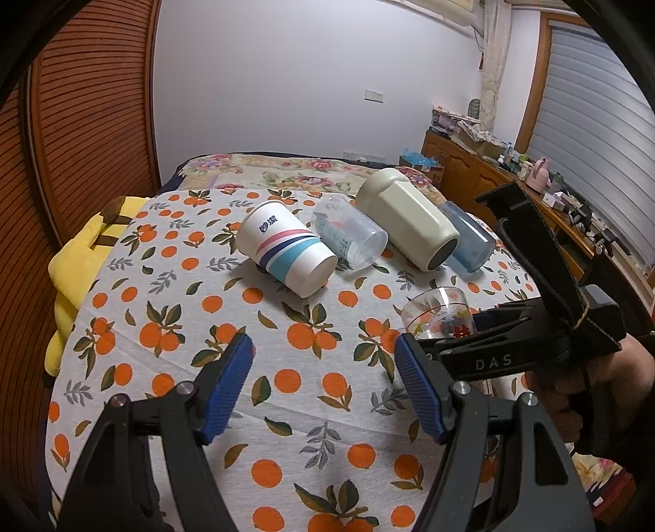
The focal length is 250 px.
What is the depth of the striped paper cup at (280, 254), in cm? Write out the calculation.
Actual size ≈ 5.7 cm
Edges: (265, 271), (306, 228)
Size in pixels = √((306 − 265)² + (271 − 228)²) = 59 px
Distance = focal length × actual size ÷ size in pixels = 250 × 5.7 ÷ 59 = 24.2 cm
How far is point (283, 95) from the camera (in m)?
1.631
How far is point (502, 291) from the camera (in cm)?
31.7
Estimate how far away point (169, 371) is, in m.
0.165
